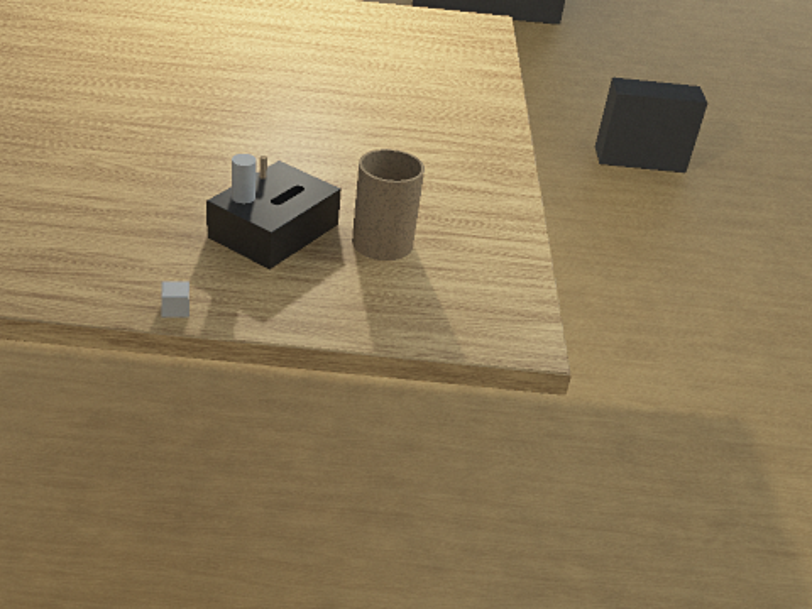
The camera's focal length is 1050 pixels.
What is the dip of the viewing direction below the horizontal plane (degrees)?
37
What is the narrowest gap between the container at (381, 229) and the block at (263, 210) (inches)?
1.0
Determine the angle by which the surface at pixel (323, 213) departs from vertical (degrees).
0
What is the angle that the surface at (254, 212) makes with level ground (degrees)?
1
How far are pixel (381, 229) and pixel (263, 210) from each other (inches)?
5.2
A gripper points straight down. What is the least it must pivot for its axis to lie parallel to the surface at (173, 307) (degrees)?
0
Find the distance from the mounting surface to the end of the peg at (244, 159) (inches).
1.9
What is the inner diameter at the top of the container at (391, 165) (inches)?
2.6
